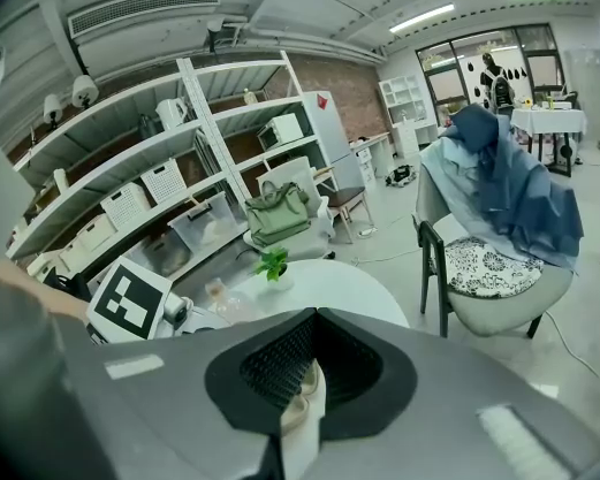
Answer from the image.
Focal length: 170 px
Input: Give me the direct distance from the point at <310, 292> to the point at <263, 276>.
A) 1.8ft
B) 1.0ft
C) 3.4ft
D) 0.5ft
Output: D
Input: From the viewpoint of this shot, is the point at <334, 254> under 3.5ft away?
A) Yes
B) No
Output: B
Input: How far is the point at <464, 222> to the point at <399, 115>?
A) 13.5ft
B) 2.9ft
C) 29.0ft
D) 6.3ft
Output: A
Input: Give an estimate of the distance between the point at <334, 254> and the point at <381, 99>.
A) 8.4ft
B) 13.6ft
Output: B
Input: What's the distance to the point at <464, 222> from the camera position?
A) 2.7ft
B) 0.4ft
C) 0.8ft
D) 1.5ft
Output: D
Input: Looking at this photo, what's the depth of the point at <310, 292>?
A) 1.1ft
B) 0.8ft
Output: A
